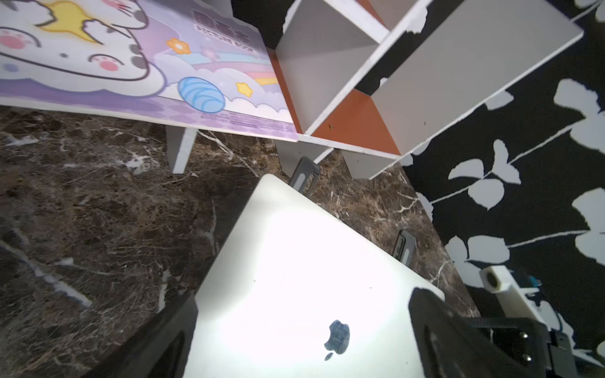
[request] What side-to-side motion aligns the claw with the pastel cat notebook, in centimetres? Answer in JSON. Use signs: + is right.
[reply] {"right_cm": -11.4}
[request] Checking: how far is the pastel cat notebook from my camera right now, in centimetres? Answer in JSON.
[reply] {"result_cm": 18.3}
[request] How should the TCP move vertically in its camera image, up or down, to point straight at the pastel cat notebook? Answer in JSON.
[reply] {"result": "up"}
